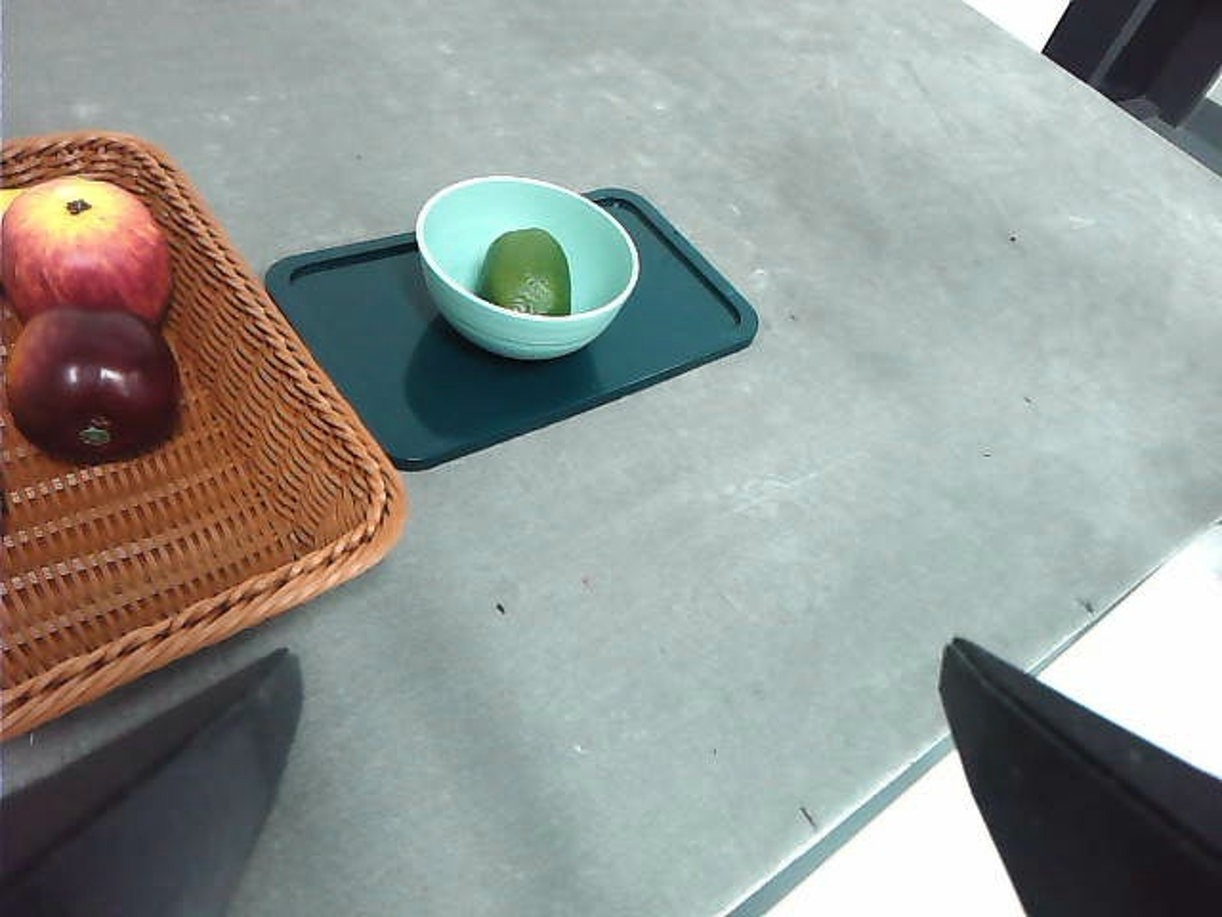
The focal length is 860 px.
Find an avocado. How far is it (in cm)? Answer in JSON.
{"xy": [526, 272], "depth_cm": 47.0}
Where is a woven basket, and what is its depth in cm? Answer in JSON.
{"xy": [231, 514], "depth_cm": 38.1}
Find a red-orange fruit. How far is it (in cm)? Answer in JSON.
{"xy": [86, 243], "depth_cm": 37.4}
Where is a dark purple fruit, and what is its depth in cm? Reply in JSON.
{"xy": [90, 377], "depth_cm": 34.7}
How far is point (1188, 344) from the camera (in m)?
0.673
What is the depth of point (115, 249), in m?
0.380
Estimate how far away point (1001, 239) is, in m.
0.709
